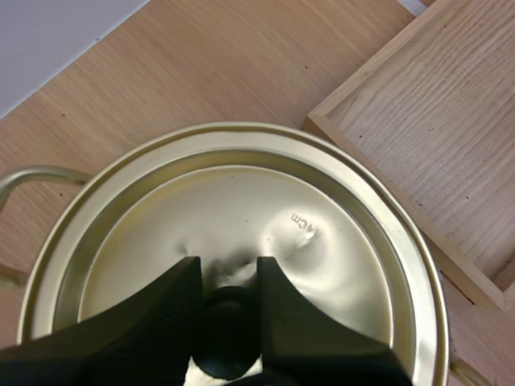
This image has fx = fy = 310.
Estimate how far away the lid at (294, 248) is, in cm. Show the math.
Physical size ≈ 15.7 cm
Endpoints: (57, 222), (433, 264)
Size in the image = √((433 − 57)² + (264 − 222)²) = 378 px
Distance from the camera = focal length × physical size ÷ size in the image = 310 × 15.7 ÷ 378 = 12.9 cm
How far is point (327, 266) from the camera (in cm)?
13.3
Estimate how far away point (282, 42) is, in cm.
22.4
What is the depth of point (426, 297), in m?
0.13
